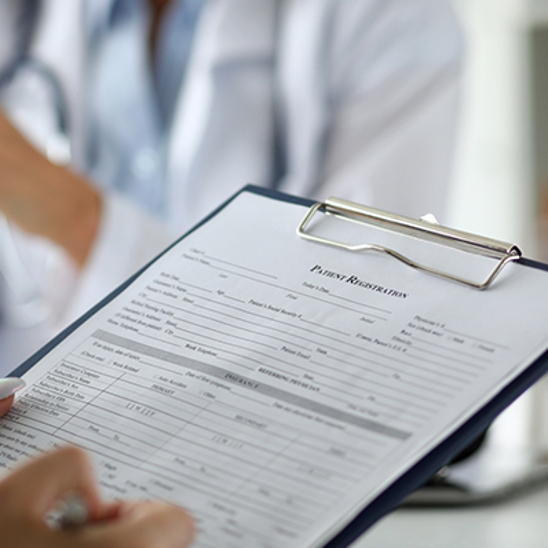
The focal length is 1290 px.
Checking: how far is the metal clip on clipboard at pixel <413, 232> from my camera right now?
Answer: 645 millimeters
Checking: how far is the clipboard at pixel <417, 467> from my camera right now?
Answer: 548 millimeters
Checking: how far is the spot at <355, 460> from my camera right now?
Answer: 558 millimeters
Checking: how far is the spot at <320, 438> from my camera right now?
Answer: 569 millimeters
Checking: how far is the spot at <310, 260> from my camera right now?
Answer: 647 millimeters
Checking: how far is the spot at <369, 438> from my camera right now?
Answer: 564 millimeters
